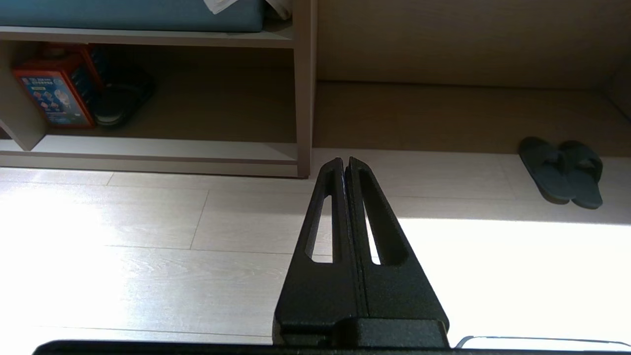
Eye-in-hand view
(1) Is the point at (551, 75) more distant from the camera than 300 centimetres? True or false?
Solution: false
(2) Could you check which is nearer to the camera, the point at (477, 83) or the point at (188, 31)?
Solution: That's the point at (188, 31).
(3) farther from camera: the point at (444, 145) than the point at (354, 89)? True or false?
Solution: false
